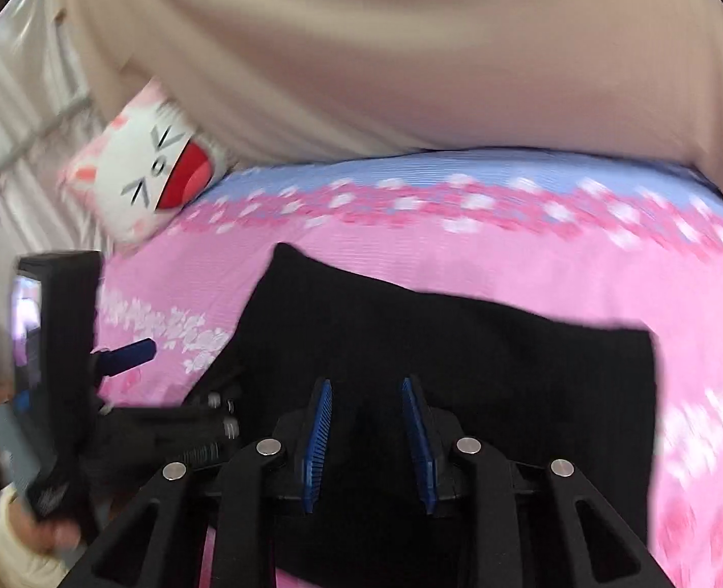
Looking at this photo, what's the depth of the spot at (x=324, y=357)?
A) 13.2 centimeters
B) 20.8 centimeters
B
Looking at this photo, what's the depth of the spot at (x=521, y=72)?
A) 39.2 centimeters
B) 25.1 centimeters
B
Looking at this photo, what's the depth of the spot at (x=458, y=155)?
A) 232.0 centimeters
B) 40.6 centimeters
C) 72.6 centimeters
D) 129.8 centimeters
B
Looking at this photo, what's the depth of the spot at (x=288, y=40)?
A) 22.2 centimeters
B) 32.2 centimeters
B
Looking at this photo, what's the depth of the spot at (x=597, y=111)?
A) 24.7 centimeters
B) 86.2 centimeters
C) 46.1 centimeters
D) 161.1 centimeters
A
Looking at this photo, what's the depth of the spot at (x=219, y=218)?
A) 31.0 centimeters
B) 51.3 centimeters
B
